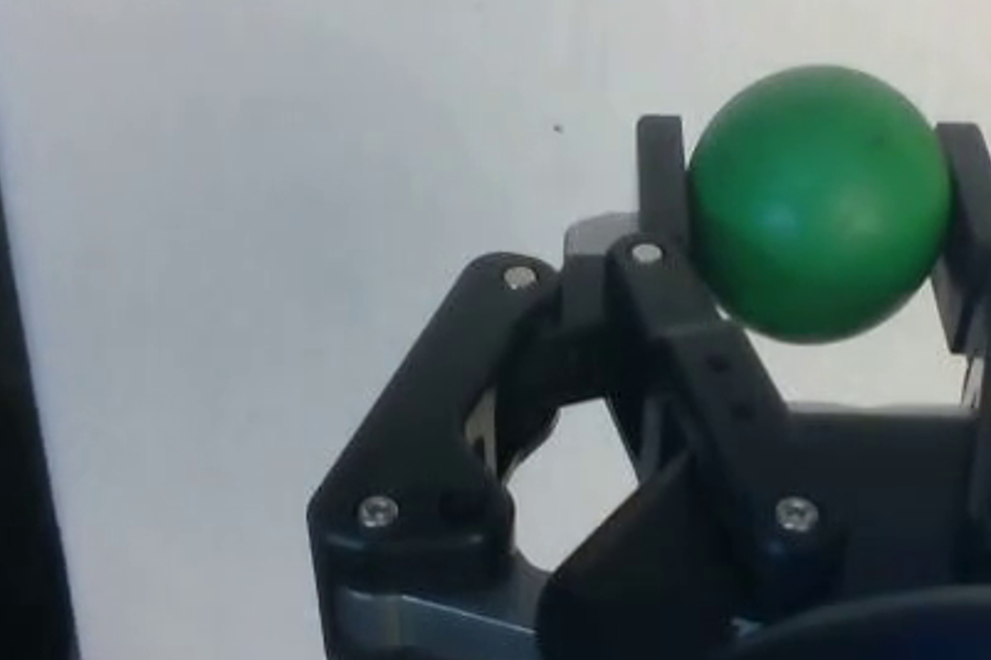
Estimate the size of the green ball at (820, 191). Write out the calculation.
Real span ≈ 3.7 cm
Edges: (820, 67), (820, 339)
Span in pixels = 339 - 67 = 272 px
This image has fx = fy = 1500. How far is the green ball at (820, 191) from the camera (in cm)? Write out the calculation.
Depth = focal length * real span / span in pixels = 1500 * 3.7 / 272 = 20.4 cm
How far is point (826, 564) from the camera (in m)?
0.13
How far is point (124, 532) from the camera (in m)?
0.61
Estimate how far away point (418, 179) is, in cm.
50.3
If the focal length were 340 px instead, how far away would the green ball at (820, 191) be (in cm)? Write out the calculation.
Depth = focal length * real span / span in pixels = 340 * 3.7 / 272 = 4.6 cm
